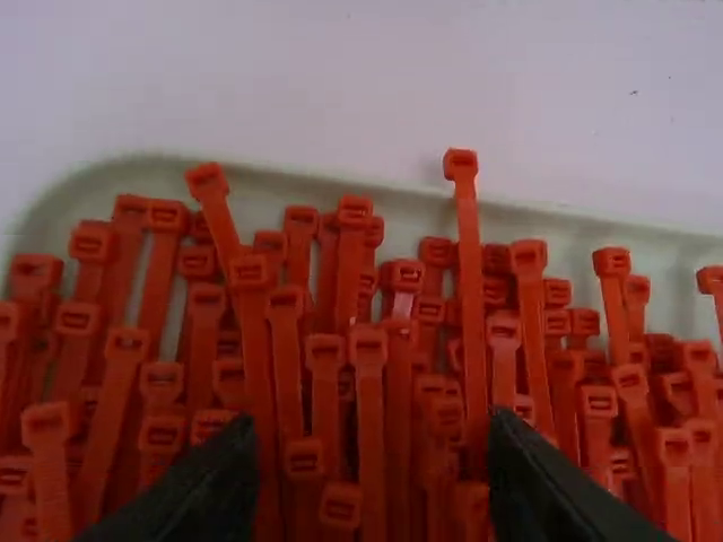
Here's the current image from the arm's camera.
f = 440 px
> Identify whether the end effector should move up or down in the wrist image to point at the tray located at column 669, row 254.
up
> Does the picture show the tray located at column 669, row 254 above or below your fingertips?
above
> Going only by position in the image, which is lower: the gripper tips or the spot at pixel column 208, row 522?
the spot at pixel column 208, row 522
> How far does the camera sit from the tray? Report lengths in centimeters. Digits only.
14.3
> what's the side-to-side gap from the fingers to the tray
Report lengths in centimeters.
right: 9.7
